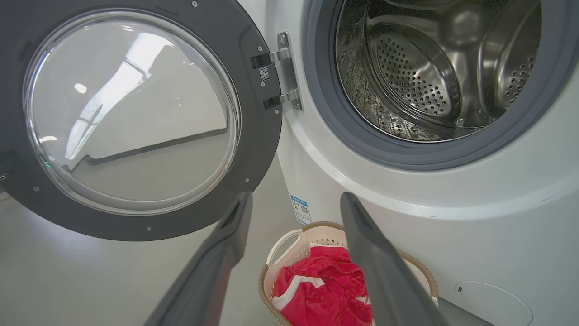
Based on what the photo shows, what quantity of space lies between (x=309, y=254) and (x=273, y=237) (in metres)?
0.187

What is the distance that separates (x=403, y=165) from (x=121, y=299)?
0.746 metres

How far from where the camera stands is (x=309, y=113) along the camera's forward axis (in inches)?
16.69

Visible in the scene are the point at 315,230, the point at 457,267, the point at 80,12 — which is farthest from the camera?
the point at 315,230

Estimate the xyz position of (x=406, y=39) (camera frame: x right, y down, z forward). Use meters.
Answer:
(0.277, -0.284, 0.512)

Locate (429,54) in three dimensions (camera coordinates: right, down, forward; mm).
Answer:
(329, -247, 507)

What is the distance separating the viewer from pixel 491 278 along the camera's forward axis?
31.5cm

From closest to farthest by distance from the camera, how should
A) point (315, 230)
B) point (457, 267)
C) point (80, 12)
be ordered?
point (80, 12) → point (457, 267) → point (315, 230)

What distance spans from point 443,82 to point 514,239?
397 millimetres

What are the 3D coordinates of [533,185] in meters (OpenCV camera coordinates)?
(0.280, 0.029, 0.241)

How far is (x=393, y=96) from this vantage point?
58.7 cm

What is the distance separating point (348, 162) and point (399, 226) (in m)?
0.145

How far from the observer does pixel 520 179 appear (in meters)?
0.249

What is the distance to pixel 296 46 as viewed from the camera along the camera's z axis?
0.366 meters

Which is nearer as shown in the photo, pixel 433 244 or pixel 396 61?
pixel 433 244

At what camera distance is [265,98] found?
1.301 feet

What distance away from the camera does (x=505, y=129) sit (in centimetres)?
23.9

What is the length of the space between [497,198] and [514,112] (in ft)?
0.368

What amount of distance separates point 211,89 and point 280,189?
56.9 centimetres

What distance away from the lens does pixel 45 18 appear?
24.8 centimetres

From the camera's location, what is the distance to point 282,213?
761mm

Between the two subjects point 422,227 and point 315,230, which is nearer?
point 422,227

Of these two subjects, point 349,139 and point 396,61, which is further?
point 396,61
